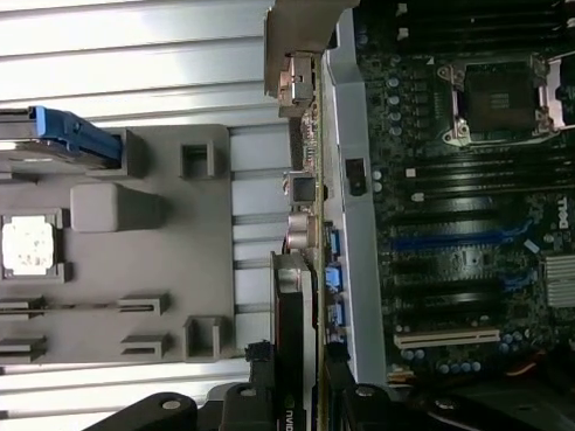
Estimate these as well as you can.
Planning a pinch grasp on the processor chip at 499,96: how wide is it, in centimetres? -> 6.1 centimetres.
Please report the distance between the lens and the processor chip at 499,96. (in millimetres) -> 391 millimetres.
